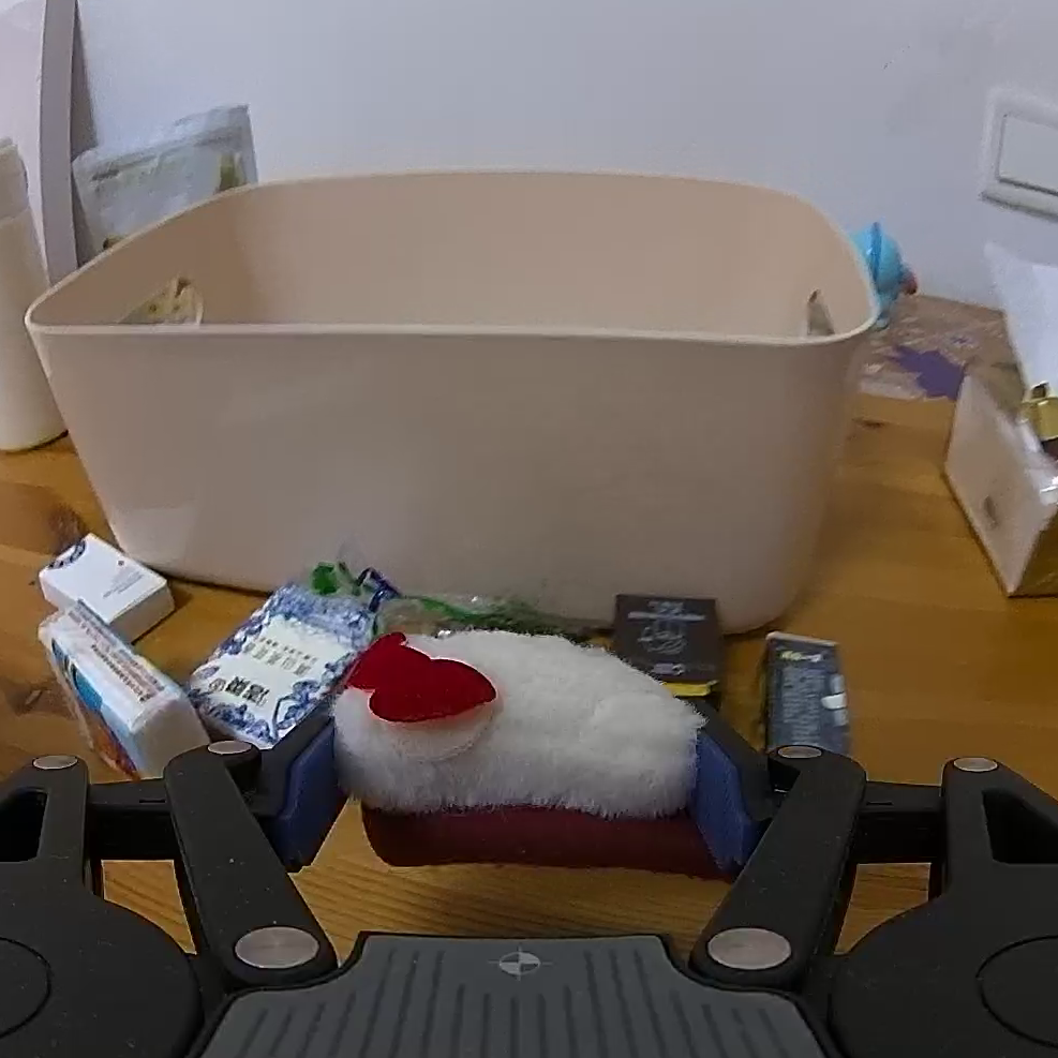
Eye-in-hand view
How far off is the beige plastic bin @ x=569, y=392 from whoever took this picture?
20.8 centimetres
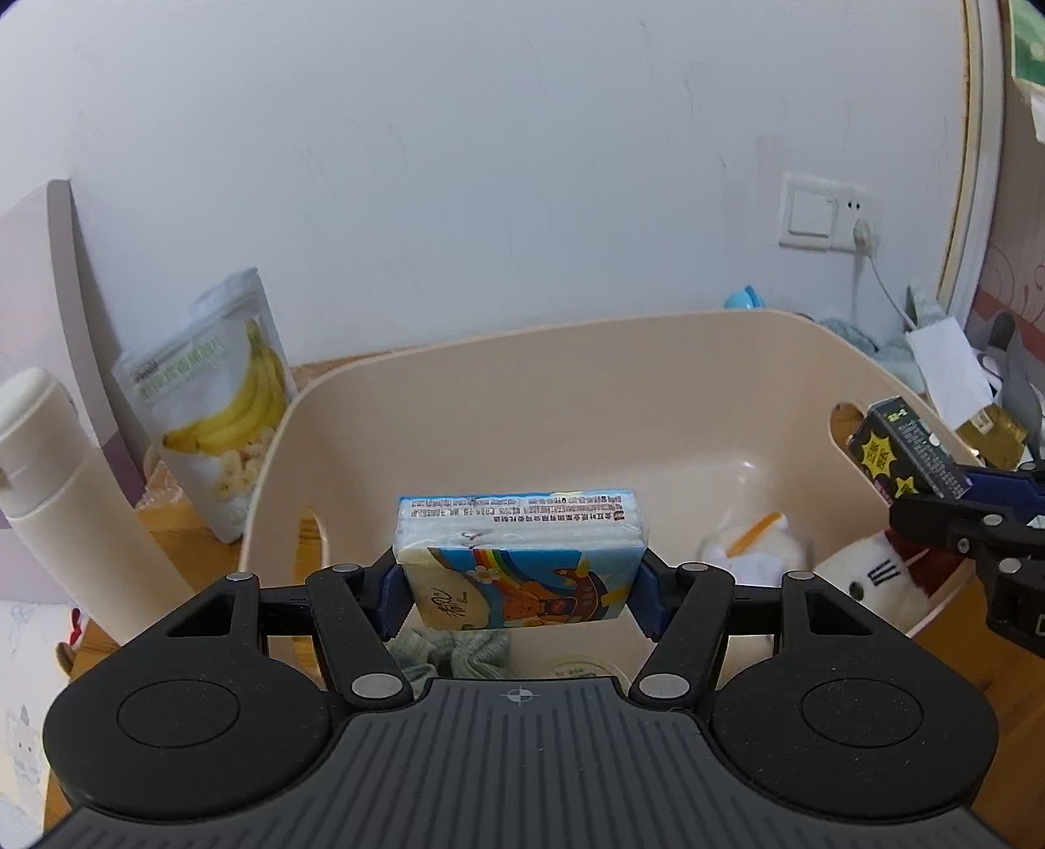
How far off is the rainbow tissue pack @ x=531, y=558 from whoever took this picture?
11.2 centimetres
